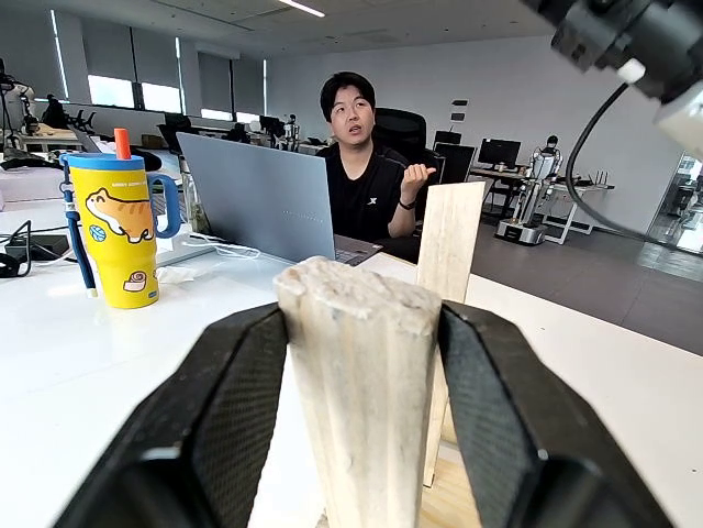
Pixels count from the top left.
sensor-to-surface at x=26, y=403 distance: 31.4 cm
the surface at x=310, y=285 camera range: 9.2 cm
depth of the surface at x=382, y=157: 120.5 cm
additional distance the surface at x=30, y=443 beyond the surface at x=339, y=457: 16.6 cm
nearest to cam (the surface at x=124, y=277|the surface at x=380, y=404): The surface at x=380, y=404
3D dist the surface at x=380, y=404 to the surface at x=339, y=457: 3.1 cm
